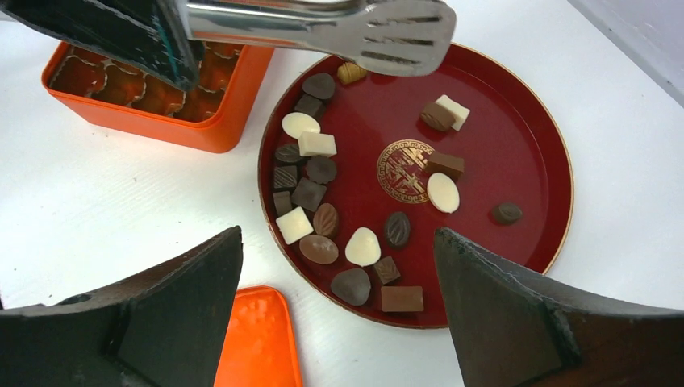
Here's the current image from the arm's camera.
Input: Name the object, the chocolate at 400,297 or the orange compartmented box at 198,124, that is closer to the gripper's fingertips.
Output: chocolate
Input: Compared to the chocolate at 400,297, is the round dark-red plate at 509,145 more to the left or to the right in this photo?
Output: right
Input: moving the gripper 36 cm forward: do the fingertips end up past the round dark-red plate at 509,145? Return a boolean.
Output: True
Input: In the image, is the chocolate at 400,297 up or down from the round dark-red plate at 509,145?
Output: down
